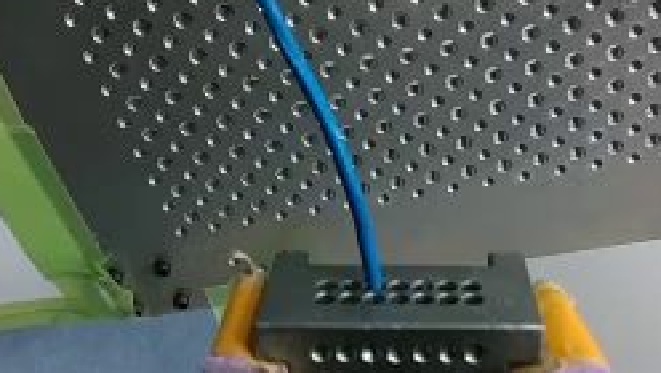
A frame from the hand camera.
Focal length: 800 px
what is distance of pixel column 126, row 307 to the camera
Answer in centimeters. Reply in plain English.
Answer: The distance between the lens and pixel column 126, row 307 is 49.9 cm.
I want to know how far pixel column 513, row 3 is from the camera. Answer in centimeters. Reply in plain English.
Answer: The camera sees pixel column 513, row 3 at a depth of 36.0 cm.
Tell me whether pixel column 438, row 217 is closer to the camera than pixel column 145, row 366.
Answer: yes
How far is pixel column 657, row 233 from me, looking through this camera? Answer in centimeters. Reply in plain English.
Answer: The depth of pixel column 657, row 233 is 44.9 cm.
